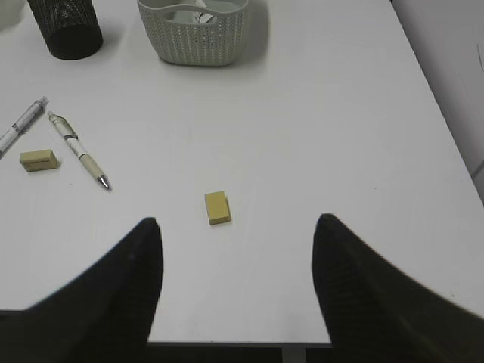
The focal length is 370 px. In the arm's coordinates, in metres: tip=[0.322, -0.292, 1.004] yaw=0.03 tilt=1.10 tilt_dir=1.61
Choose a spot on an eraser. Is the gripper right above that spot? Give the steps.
Eraser: at (215, 200)
Going straight down, the gripper lands: below the picture
Gap right in the picture ≈ -0.022 m
Gap up in the picture ≈ 0.155 m
Picture right, in the arm's axes = (cos(yaw), sin(yaw)) = (cos(0.03), sin(0.03)) = (1.000, 0.030)
Picture up, in the arm's axes = (-sin(yaw), cos(yaw)) = (-0.030, 1.000)
Move = gap right · picture right + gap up · picture up = -0.022 · (1.000, 0.030) + 0.155 · (-0.030, 1.000) = (-0.027, 0.154) m
New position = tip + move = (0.322, -0.292) + (-0.027, 0.154) = (0.295, -0.138) m
Length of the move = √((-0.027)² + 0.154²) = 0.156 m
Lined up (within 0.02 m)? 0.156 ≥ 0.02, so no
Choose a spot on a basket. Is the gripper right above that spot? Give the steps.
Basket: at (185, 41)
Going straight down, the gripper lands: below the picture
Gap right in the picture ≈ -0.065 m
Gap up in the picture ≈ 0.378 m
Picture right, in the arm's axes = (cos(yaw), sin(yaw)) = (cos(0.03), sin(0.03)) = (1.000, 0.030)
Picture up, in the arm's axes = (-sin(yaw), cos(yaw)) = (-0.030, 1.000)
Move = gap right · picture right + gap up · picture up = -0.065 · (1.000, 0.030) + 0.378 · (-0.030, 1.000) = (-0.076, 0.376) m
New position = tip + move = (0.322, -0.292) + (-0.076, 0.376) = (0.246, 0.084) m
Length of the move = √((-0.076)² + 0.376²) = 0.384 m
Lined up (within 0.02 m)? 0.384 ≥ 0.02, so no
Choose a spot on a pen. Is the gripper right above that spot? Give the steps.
Pen: at (59, 122)
Going straight down, the gripper lands: below the picture
Gap right in the picture ≈ -0.212 m
Gap up in the picture ≈ 0.268 m
Picture right, in the arm's axes = (cos(yaw), sin(yaw)) = (cos(0.03), sin(0.03)) = (1.000, 0.030)
Picture up, in the arm's axes = (-sin(yaw), cos(yaw)) = (-0.030, 1.000)
Move = gap right · picture right + gap up · picture up = -0.212 · (1.000, 0.030) + 0.268 · (-0.030, 1.000) = (-0.220, 0.262) m
New position = tip + move = (0.322, -0.292) + (-0.220, 0.262) = (0.102, -0.030) m
Length of the move = √((-0.220)² + 0.262²) = 0.342 m
Lined up (within 0.02 m)? 0.342 ≥ 0.02, so no
